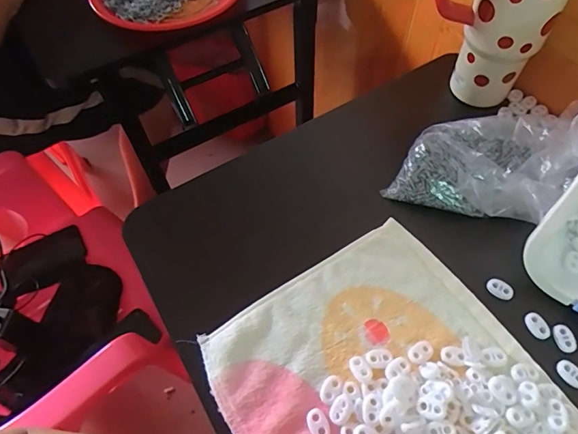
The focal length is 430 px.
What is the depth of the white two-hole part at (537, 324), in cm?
37.3
